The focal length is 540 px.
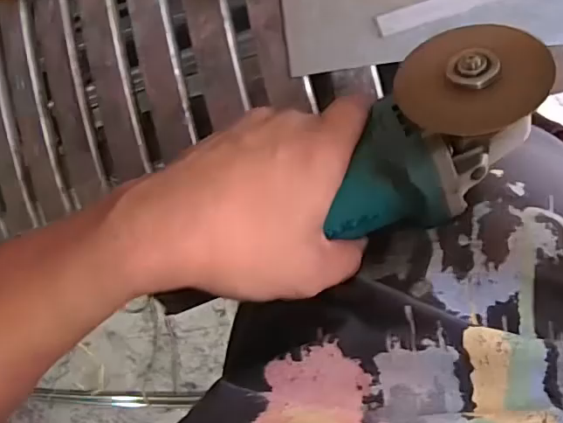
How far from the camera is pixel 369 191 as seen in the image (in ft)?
0.955

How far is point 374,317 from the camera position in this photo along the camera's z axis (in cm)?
27.8

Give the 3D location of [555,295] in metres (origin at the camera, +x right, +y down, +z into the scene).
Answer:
(0.144, 0.047, 0.258)

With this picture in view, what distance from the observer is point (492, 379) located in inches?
9.48

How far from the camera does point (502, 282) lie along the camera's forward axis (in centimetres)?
26.8

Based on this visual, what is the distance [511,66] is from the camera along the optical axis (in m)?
0.260

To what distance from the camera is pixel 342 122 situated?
0.291 meters

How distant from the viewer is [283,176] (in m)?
0.258

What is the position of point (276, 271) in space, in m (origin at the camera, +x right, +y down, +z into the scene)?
(-0.003, 0.029, 0.265)

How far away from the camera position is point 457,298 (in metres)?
0.272

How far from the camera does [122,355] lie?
74.64 inches
